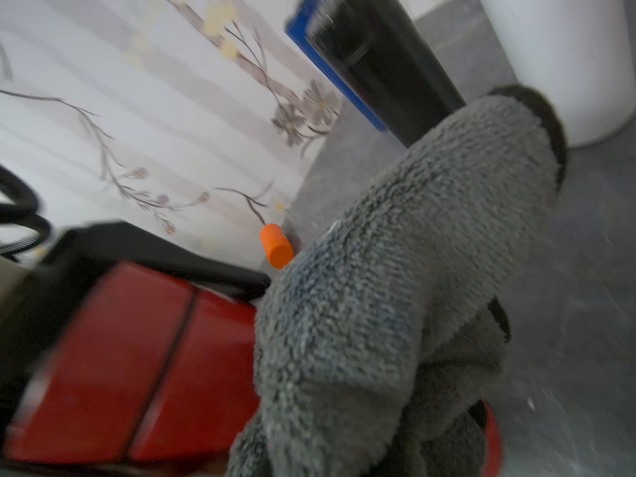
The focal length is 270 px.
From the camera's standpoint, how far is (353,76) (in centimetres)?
20.4

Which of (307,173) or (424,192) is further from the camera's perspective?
(307,173)

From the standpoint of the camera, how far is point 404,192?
0.062 meters

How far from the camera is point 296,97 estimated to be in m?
0.681

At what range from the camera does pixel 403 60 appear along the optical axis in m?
0.189

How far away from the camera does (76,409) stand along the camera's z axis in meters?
0.075

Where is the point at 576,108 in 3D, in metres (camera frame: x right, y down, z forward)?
(0.202, -0.095, 0.198)

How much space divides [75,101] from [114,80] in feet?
0.254

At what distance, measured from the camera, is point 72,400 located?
75 mm

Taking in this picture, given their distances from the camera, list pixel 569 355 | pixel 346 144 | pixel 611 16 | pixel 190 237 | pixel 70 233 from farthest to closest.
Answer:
pixel 190 237
pixel 346 144
pixel 569 355
pixel 611 16
pixel 70 233

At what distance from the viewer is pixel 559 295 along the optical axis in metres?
0.200

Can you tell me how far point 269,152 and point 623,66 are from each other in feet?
2.021

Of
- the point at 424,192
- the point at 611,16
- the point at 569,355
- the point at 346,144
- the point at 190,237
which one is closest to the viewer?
the point at 424,192

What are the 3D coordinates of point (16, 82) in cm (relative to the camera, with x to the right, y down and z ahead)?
(-51.7, -24.9, 47.7)

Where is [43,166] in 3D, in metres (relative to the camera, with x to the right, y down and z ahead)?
(-0.506, -0.124, 0.514)

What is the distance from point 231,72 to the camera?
0.608 metres

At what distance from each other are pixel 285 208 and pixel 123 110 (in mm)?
389

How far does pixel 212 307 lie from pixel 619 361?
0.243 meters

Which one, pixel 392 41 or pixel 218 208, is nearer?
pixel 392 41

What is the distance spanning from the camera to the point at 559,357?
0.186 m

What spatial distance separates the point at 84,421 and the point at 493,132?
125mm

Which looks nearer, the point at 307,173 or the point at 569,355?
the point at 569,355

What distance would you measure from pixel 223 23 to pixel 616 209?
71.3cm
